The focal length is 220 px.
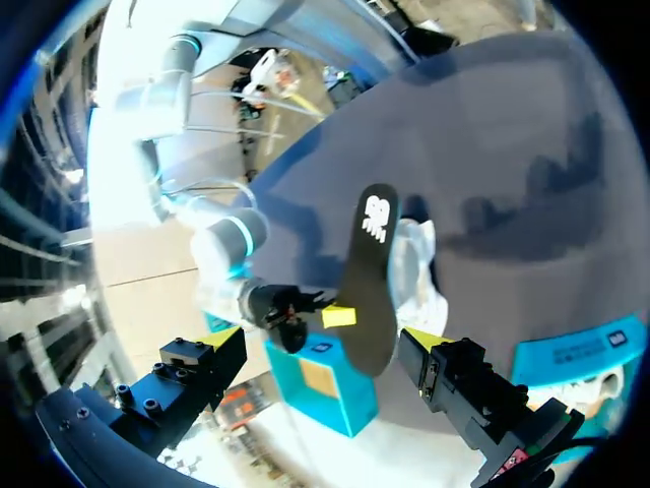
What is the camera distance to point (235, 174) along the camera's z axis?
2263 mm

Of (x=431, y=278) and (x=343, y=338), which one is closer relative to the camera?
(x=343, y=338)

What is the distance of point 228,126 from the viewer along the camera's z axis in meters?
2.123

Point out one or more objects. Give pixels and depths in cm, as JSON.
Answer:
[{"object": "insole", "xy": [370, 276], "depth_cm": 25.5}, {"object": "shoe", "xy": [414, 276], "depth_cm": 32.5}]

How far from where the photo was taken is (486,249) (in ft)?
1.040

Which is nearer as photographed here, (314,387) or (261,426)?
(314,387)

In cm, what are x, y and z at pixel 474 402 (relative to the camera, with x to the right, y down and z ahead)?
(4.4, 4.4, 3.8)

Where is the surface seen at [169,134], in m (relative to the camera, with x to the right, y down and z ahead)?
(-0.299, -0.222, 0.293)

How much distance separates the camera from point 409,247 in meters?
0.334

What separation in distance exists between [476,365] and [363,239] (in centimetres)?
21.7

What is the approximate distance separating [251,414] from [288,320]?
4.541 meters

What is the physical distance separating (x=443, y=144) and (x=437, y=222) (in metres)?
0.160

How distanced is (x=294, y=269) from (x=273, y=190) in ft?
0.988

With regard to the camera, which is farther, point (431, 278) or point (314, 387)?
point (314, 387)

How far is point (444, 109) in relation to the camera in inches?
12.53

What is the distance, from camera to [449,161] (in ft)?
1.124

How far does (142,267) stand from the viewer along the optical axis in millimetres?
1481

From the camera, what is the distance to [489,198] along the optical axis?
301 mm
